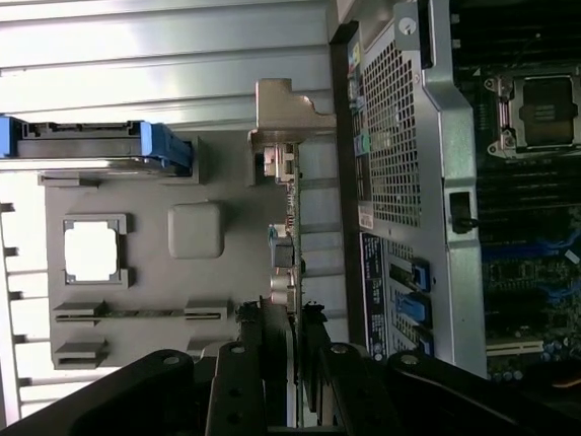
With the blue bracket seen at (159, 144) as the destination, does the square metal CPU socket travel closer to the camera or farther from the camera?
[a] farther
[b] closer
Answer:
b
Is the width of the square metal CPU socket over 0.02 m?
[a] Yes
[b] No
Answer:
a
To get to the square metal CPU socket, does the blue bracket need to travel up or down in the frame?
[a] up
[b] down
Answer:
b
